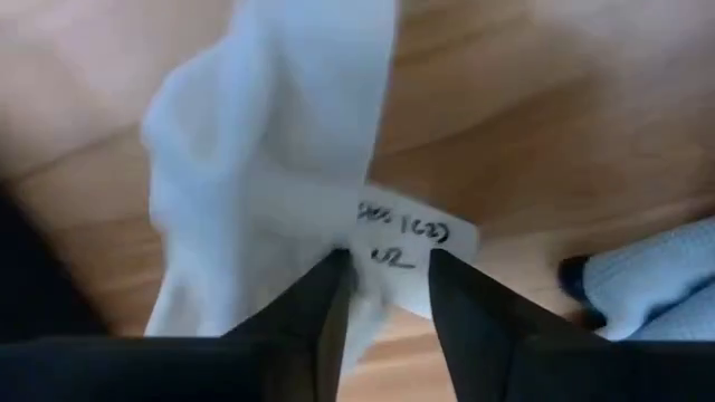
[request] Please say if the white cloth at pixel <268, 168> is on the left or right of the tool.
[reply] left
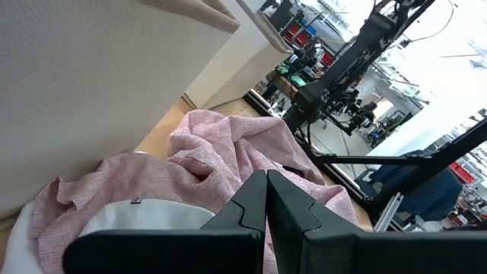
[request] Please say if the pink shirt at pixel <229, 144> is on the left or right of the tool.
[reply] left
